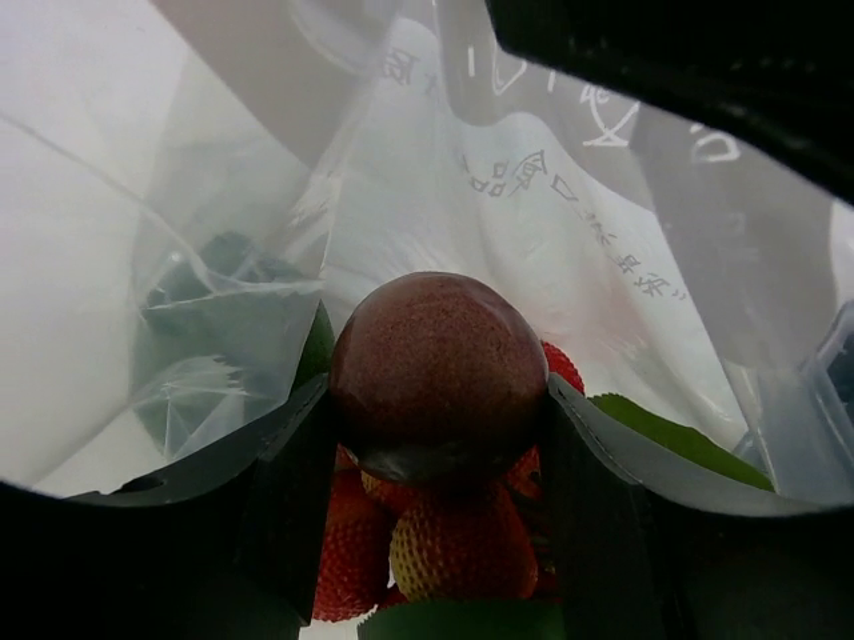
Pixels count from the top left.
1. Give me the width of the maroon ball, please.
52 millimetres
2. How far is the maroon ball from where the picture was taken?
115 millimetres
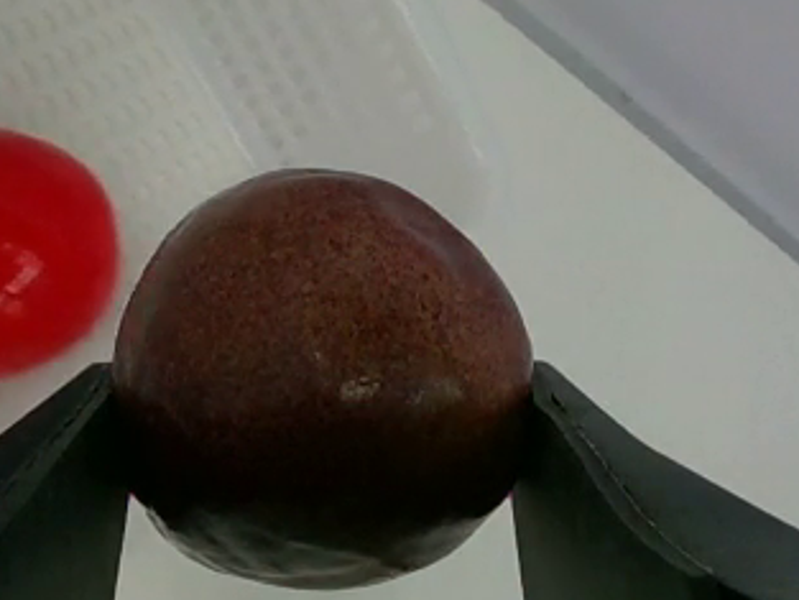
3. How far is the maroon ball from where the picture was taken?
114 millimetres
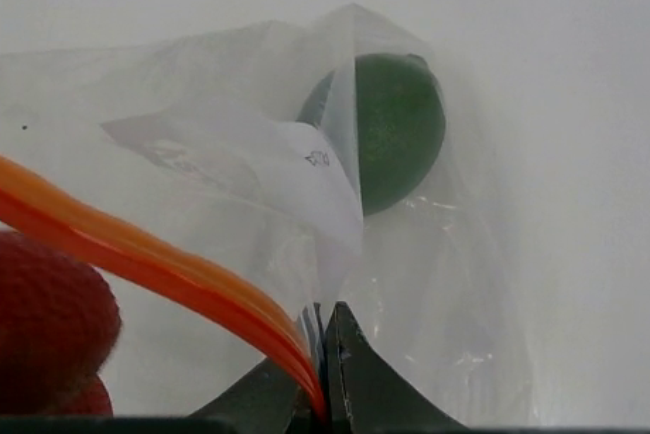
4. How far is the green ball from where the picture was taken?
291 millimetres
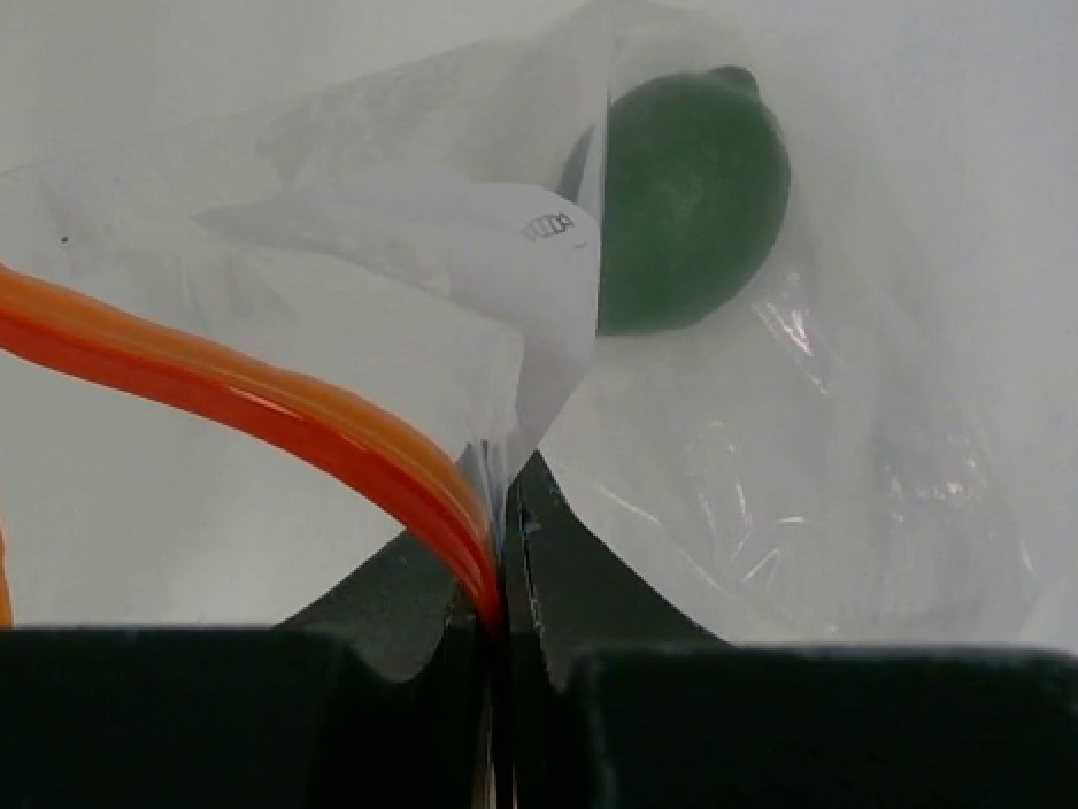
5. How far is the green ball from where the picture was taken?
275 millimetres
